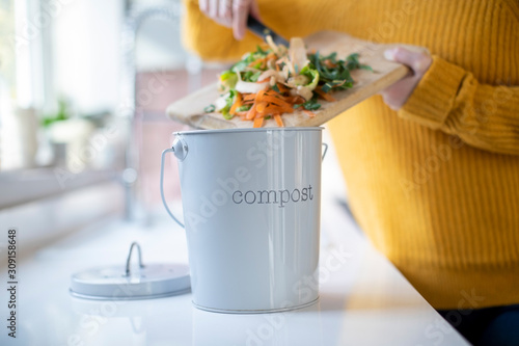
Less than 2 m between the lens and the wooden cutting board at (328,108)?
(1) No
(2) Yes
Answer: 2
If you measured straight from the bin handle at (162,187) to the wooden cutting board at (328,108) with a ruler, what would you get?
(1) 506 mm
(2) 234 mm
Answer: 2
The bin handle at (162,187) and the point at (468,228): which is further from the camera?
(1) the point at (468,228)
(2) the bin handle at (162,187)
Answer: 1
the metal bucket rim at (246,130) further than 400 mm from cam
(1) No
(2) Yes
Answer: 2
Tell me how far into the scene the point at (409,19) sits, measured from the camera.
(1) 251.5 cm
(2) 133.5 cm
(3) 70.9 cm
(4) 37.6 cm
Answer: 2
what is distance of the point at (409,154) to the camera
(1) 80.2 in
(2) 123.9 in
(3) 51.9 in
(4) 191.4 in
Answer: 3
